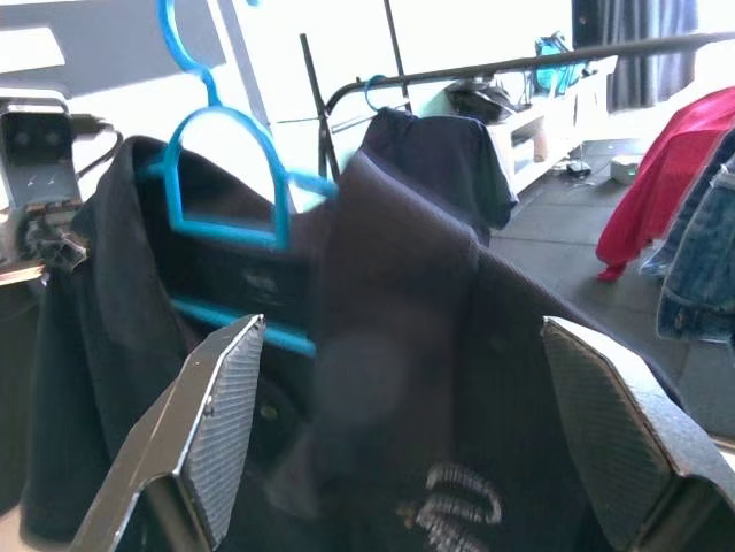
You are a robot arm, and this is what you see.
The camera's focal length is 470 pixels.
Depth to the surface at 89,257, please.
Approximately 28.1 cm.

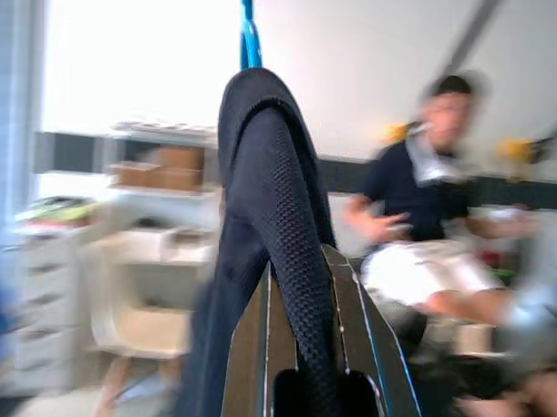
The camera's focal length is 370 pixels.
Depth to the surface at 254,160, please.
Approximately 10.1 cm.

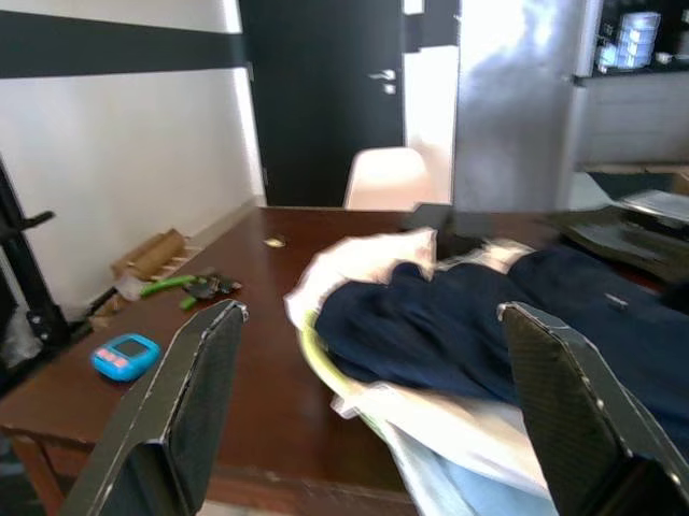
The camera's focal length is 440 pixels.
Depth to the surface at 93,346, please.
Approximately 54.7 cm.

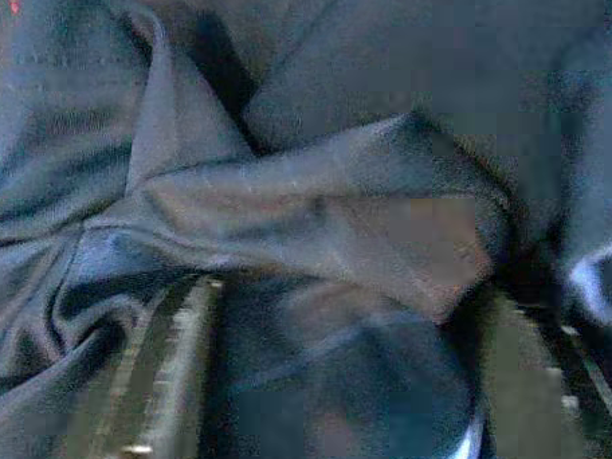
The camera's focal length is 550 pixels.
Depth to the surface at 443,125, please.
Approximately 9.1 cm.

